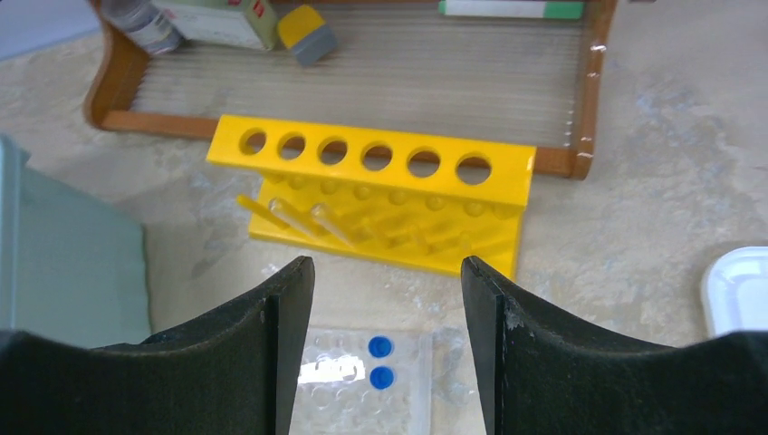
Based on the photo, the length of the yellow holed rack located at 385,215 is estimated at 22.8 centimetres.
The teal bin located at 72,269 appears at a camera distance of 28.2 centimetres.
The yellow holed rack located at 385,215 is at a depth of 32.6 centimetres.
